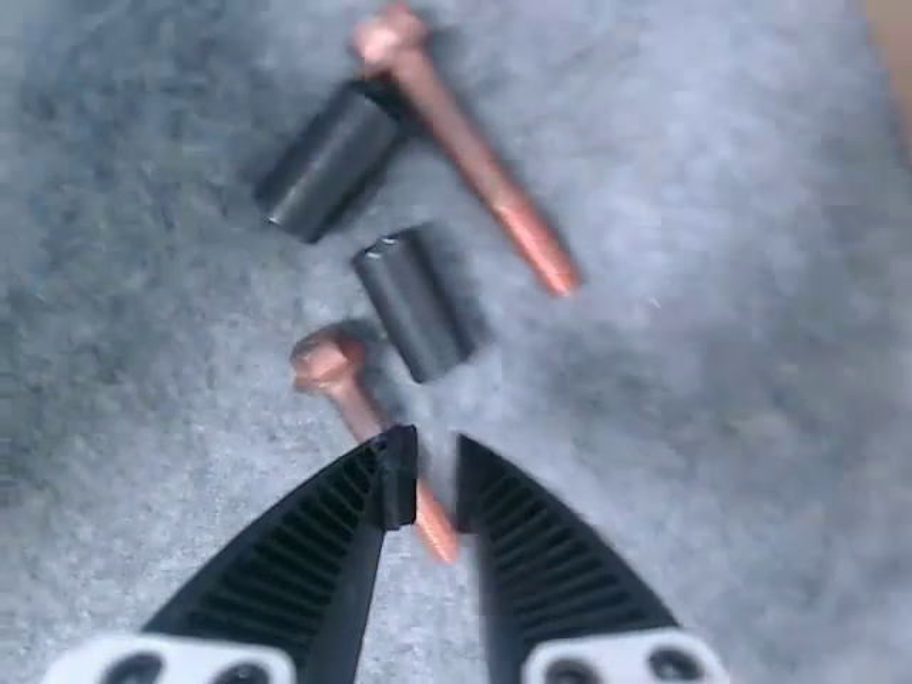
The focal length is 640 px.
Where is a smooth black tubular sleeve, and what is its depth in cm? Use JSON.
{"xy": [401, 281], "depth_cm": 14.6}
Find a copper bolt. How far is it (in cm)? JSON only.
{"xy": [388, 39], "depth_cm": 13.1}
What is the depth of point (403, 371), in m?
0.170
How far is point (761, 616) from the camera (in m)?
0.199
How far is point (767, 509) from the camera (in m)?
0.186
